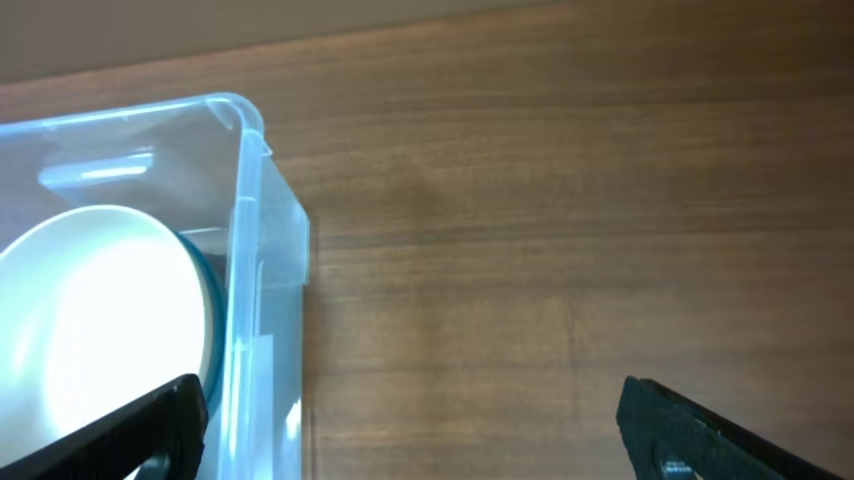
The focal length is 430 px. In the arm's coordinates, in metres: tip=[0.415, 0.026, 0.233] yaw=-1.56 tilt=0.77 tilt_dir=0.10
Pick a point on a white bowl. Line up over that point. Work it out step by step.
White bowl: pixel (108, 308)
Spot straight below the gripper: (451, 391)
Gap right in the picture: about -0.260 m
Gap up in the picture: about 0.057 m
Picture right, in the arm's axes = (cos(yaw), sin(yaw)) = (cos(-1.56), sin(-1.56)) = (0.011, -1.000)
Picture up, in the arm's axes = (-sin(yaw), cos(yaw)) = (1.000, 0.011)
Move = gap right * picture right + gap up * picture up = -0.260 * (0.011, -1.000) + 0.057 * (1.000, 0.011) = (0.054, 0.261) m
New position = tip + move = (0.415, 0.026) + (0.054, 0.261) = (0.469, 0.287) m
Distance to move = sqrt(0.054^2 + 0.261^2) = 0.267 m
Already lined up (within 0.02 m)? 0.267 >= 0.02, so no
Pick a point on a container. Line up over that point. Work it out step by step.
Container: pixel (170, 159)
Spot straight below the gripper: (451, 391)
Gap right in the picture: about -0.189 m
Gap up in the picture: about 0.149 m
Picture right, in the arm's axes = (cos(yaw), sin(yaw)) = (cos(-1.56), sin(-1.56)) = (0.011, -1.000)
Picture up, in the arm's axes = (-sin(yaw), cos(yaw)) = (1.000, 0.011)
Move = gap right * picture right + gap up * picture up = -0.189 * (0.011, -1.000) + 0.149 * (1.000, 0.011) = (0.147, 0.191) m
New position = tip + move = (0.415, 0.026) + (0.147, 0.191) = (0.562, 0.217) m
Distance to move = sqrt(0.147^2 + 0.191^2) = 0.241 m
Already lined up (within 0.02 m)? 0.241 >= 0.02, so no
